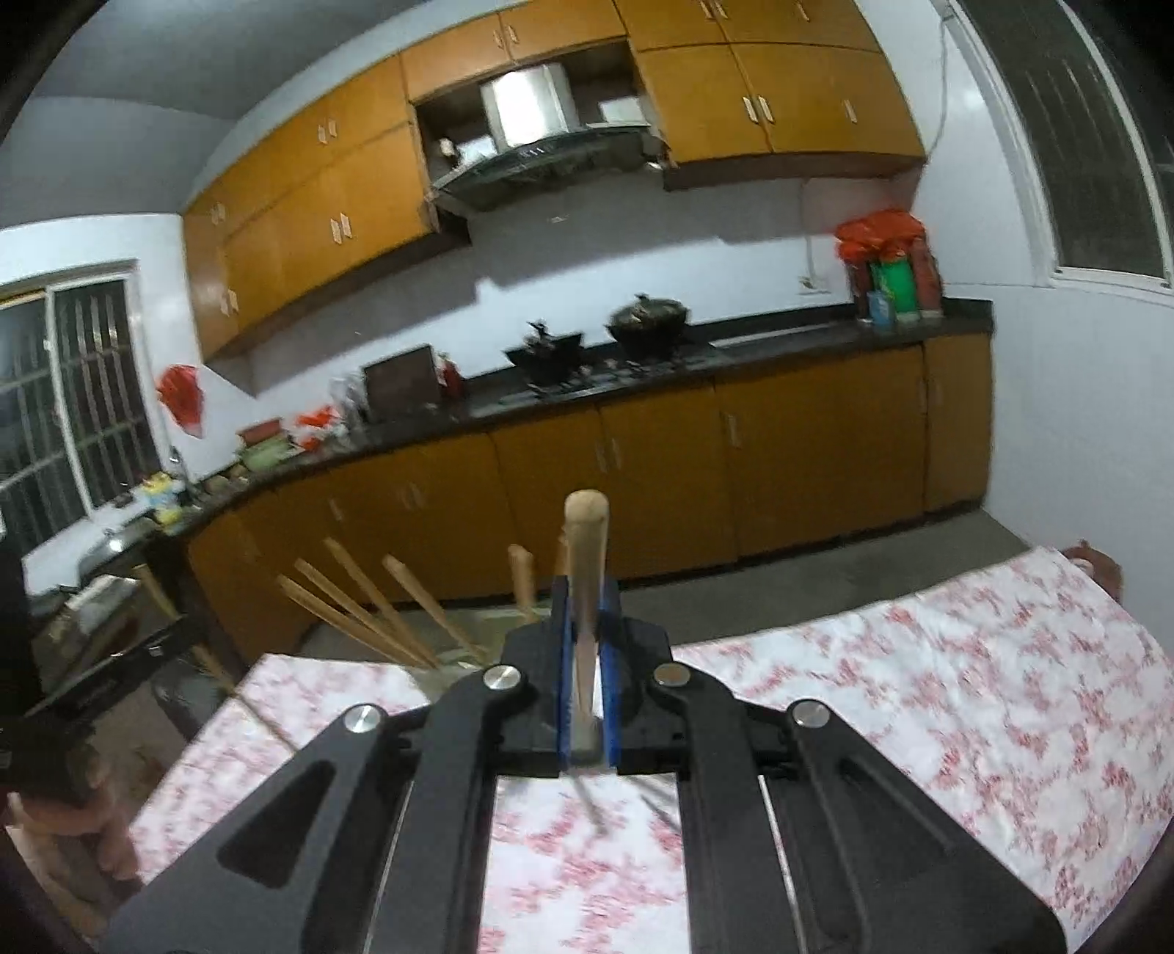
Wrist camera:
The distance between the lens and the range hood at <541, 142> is 48.4 inches.
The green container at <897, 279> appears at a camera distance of 55.3 inches.
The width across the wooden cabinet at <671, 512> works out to 15.6 inches.
